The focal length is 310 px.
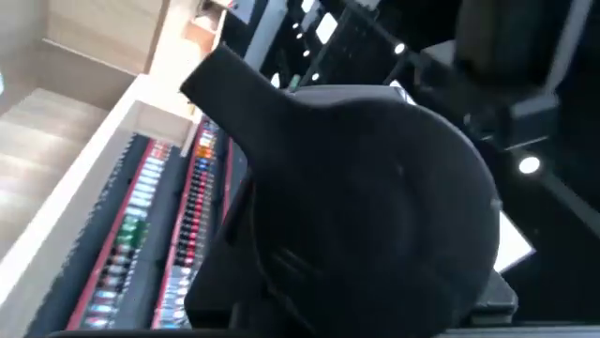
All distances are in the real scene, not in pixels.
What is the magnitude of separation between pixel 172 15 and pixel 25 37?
348 millimetres

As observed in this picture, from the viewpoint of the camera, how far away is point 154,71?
0.924 metres

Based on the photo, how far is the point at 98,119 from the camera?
853mm

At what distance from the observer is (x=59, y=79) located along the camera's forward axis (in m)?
0.854

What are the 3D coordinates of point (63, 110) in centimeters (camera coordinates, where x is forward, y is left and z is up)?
(81.4, 63.4, 15.8)

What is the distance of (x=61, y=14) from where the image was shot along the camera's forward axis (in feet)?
2.556

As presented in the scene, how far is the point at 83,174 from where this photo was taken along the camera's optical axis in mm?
512

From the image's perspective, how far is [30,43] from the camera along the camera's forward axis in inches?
28.20

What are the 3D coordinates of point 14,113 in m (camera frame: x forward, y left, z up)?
(0.736, 0.692, 0.136)

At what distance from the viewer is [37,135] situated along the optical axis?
2.368 feet

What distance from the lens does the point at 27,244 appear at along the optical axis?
1.293 feet

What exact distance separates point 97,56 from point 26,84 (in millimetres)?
182

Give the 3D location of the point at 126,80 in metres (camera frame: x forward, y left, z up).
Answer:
(0.886, 0.504, 0.259)

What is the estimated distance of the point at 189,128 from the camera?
1.044 m

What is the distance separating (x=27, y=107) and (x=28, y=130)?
0.089 m

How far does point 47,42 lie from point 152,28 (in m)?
0.263

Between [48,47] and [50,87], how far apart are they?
4.47 inches
